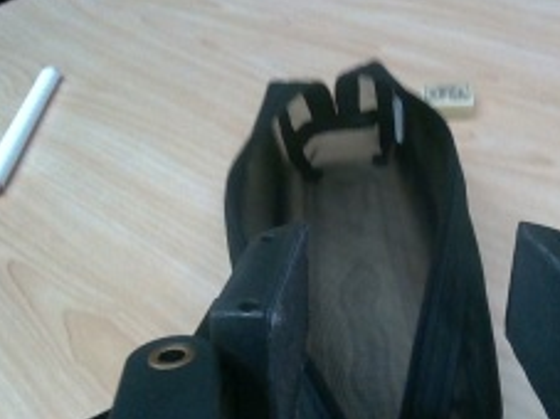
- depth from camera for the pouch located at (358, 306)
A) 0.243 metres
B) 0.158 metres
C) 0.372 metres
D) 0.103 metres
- A) 0.243 metres
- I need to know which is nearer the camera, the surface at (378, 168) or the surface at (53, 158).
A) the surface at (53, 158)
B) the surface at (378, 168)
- B) the surface at (378, 168)
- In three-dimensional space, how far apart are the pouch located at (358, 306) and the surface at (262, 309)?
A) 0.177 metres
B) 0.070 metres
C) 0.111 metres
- A) 0.177 metres
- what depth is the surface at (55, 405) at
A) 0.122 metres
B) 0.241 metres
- B) 0.241 metres
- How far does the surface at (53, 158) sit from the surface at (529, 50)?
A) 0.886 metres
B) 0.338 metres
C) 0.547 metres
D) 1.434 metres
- B) 0.338 metres
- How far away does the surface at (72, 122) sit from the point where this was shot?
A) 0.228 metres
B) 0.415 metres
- B) 0.415 metres
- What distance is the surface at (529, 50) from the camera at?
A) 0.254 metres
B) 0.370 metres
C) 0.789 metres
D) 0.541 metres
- B) 0.370 metres
